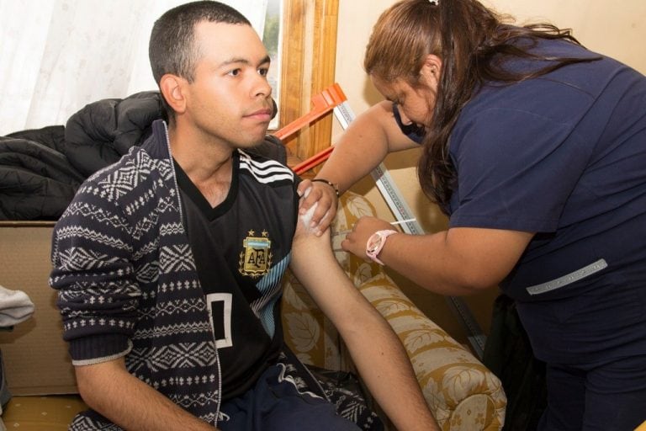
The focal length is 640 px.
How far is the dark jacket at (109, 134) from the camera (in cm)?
178.1
